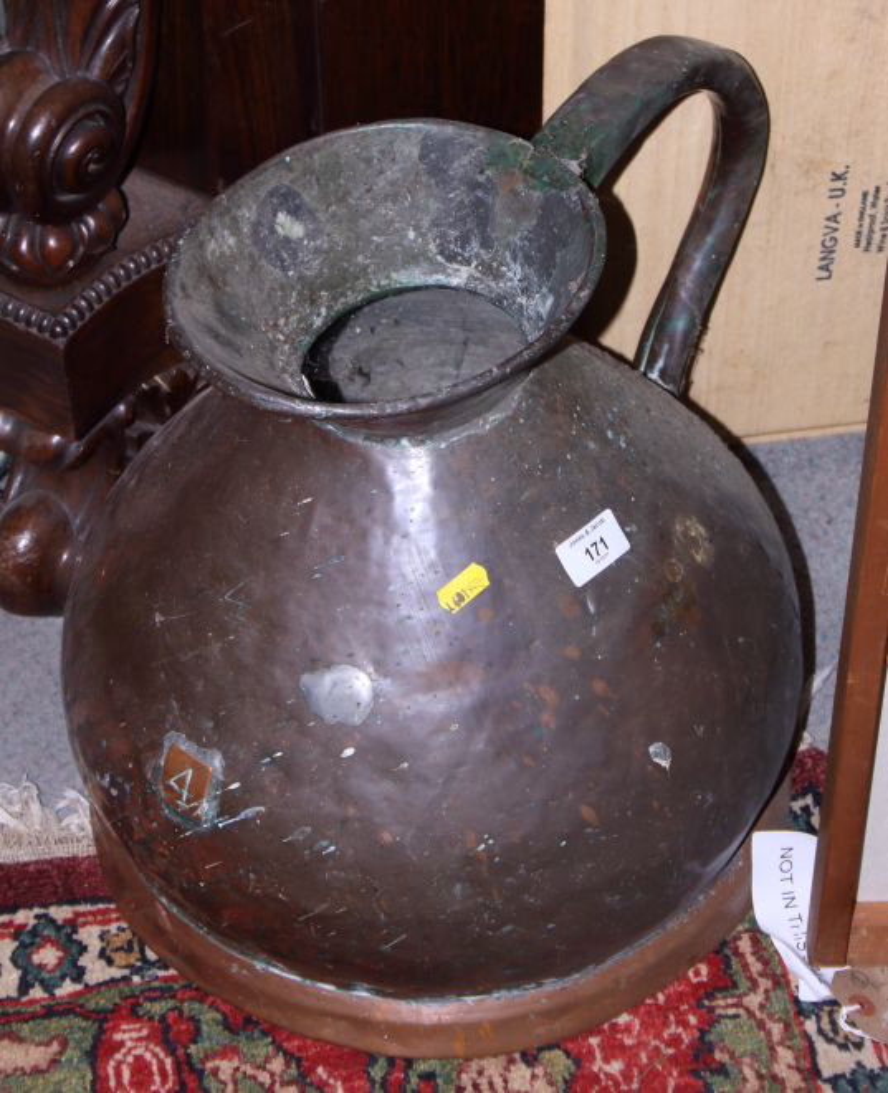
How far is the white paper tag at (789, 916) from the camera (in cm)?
119.3
